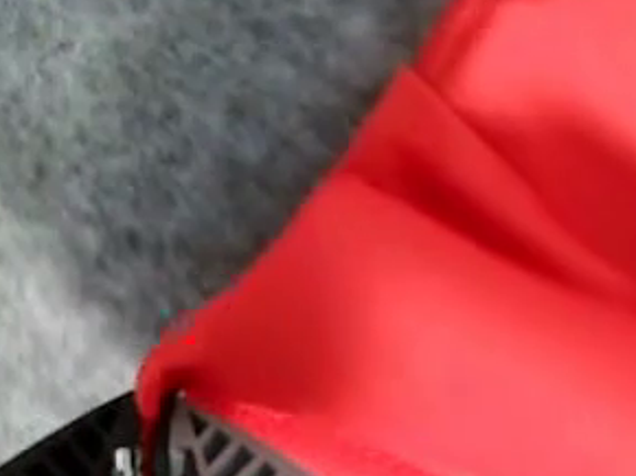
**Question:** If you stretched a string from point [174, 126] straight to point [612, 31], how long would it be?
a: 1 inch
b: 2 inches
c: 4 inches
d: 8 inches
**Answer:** b

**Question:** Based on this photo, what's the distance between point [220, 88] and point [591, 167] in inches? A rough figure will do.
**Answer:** 2 inches

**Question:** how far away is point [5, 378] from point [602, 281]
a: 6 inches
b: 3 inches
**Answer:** b

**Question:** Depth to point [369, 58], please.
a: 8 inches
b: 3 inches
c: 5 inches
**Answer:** c

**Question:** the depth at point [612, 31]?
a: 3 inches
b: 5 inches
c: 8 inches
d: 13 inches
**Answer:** b

